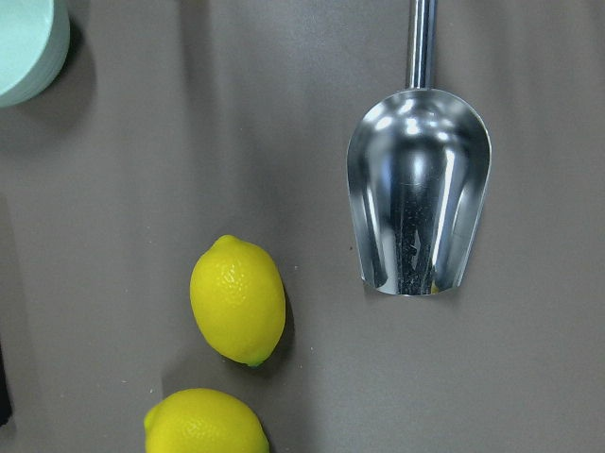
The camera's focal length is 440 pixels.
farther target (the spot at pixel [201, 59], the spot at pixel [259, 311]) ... the spot at pixel [201, 59]
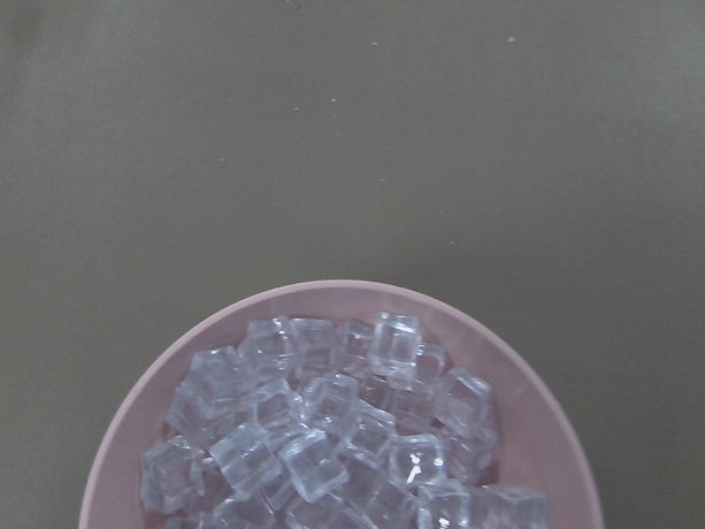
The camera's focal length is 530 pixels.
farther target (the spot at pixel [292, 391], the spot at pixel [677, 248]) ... the spot at pixel [677, 248]
